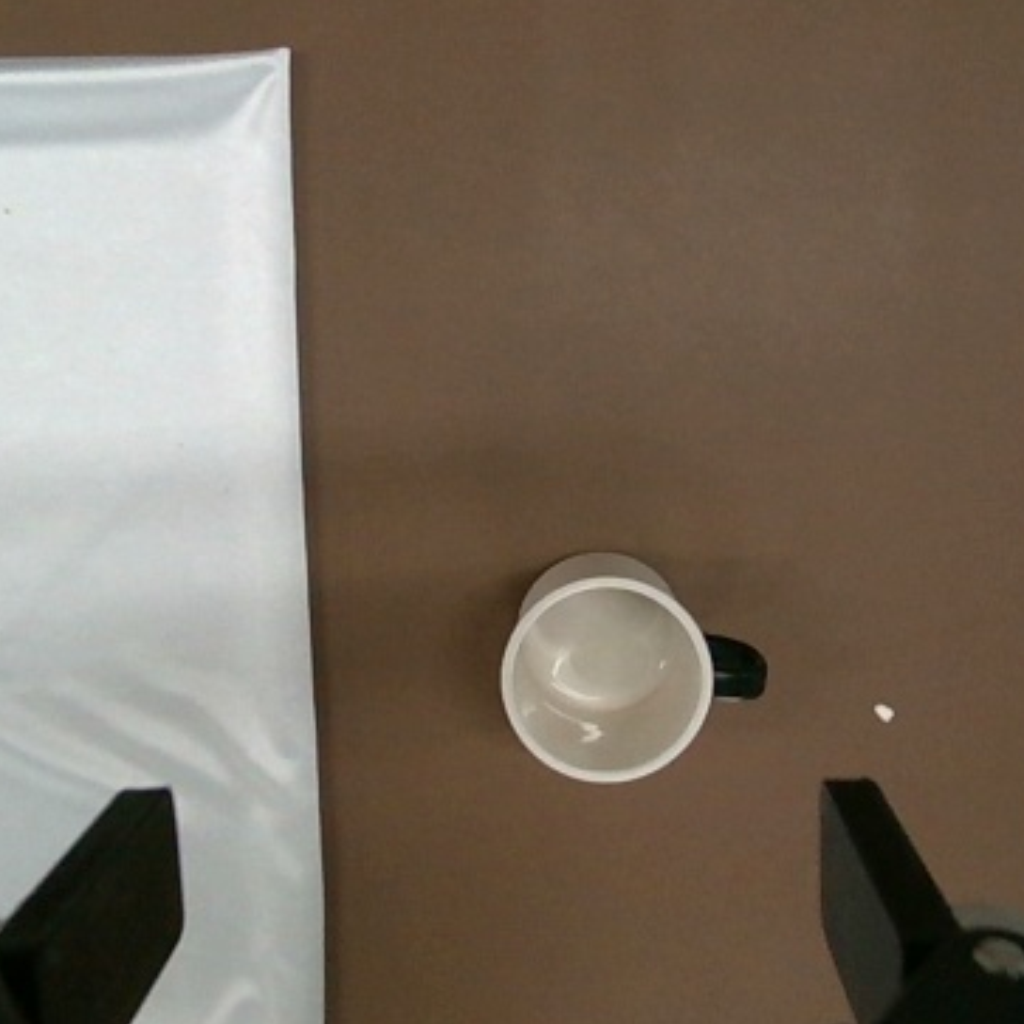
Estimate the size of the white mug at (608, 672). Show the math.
Physical size: about 10.0 cm
Endpoints: (559, 772), (657, 575)
Apparent size = sqrt((657 - 559)^2 + (772 - 575)^2) = 220 px
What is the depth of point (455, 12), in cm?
56.0
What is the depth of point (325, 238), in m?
0.565
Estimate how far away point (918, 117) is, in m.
0.564
